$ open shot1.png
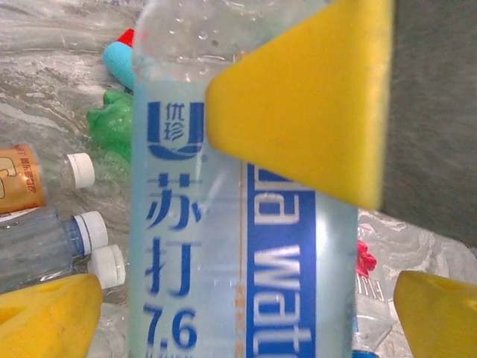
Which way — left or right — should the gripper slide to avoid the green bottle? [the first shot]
Right.
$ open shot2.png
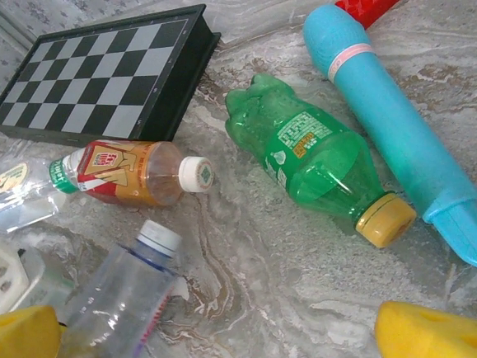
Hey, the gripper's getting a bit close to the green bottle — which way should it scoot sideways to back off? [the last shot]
Left.
